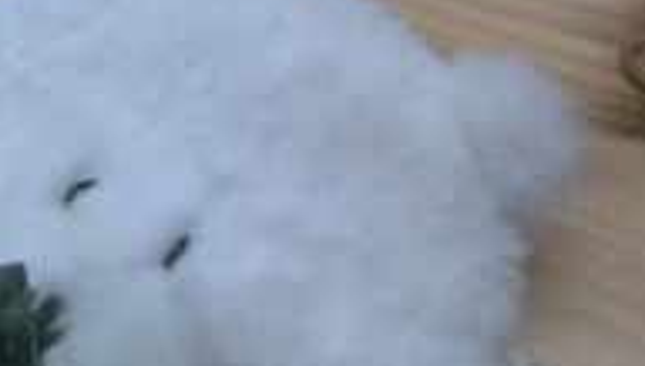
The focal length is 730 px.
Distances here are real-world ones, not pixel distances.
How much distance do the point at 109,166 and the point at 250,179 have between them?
0.03 meters

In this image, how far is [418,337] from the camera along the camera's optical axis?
0.311 feet

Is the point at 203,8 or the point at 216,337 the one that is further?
the point at 203,8

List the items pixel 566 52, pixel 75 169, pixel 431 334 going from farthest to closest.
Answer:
pixel 566 52 → pixel 75 169 → pixel 431 334

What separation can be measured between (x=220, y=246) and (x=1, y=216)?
0.135 ft

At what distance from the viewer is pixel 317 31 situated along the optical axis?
4.79 inches

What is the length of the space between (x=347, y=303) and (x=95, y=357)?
0.04 metres

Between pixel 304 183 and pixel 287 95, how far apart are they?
0.02m

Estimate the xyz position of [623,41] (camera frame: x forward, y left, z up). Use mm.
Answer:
(153, -61, 28)

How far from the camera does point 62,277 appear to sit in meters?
0.11

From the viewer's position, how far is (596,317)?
123 millimetres

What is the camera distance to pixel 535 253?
5.19 inches

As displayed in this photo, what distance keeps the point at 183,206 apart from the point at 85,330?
0.082 feet

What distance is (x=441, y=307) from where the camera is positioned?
0.10m

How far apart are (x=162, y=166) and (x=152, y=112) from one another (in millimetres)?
11

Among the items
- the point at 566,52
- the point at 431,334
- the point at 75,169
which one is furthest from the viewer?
the point at 566,52

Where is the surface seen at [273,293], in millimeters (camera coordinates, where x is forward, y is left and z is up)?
(99, 7, -15)

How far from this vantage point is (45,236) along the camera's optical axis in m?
0.12

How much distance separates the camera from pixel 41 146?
0.13 m

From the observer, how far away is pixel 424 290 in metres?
0.10

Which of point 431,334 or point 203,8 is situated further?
point 203,8

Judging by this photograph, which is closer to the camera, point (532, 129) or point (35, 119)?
point (532, 129)

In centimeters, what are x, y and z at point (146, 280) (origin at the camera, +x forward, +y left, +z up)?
(10.7, 2.6, -1.5)
